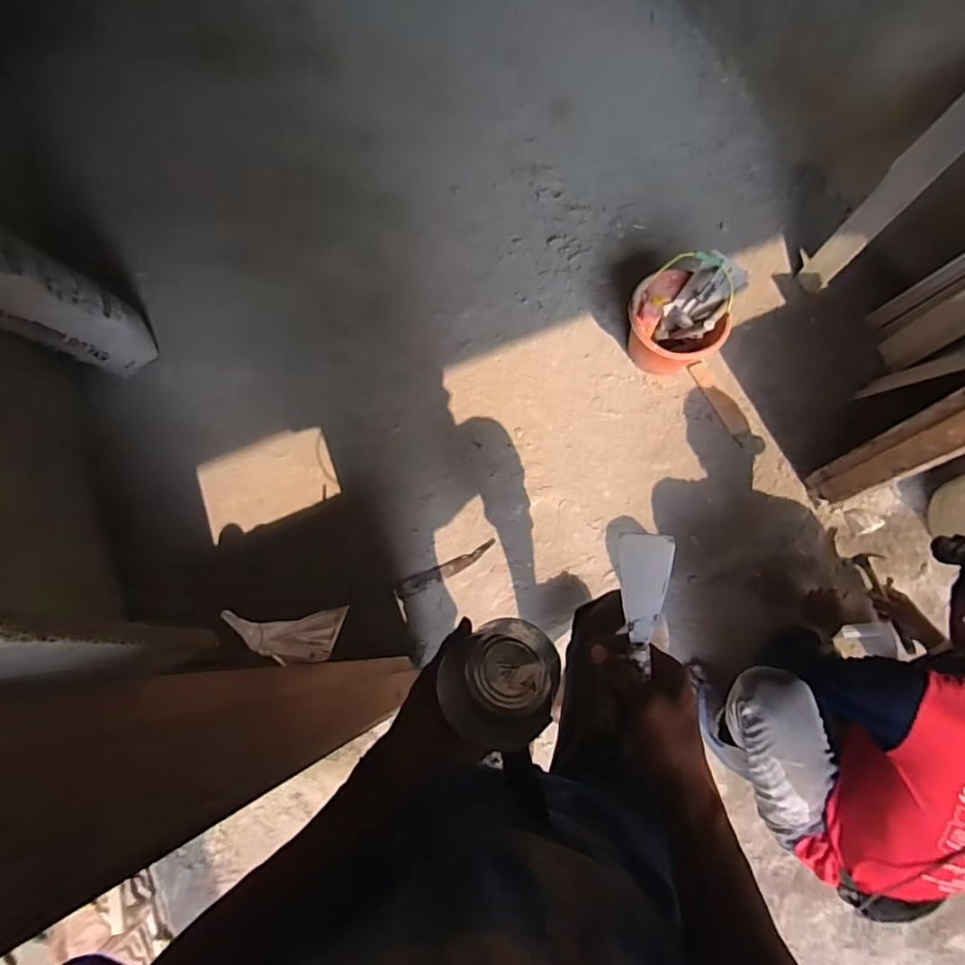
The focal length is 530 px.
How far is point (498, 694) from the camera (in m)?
0.47
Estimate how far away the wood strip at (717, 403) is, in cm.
161.4
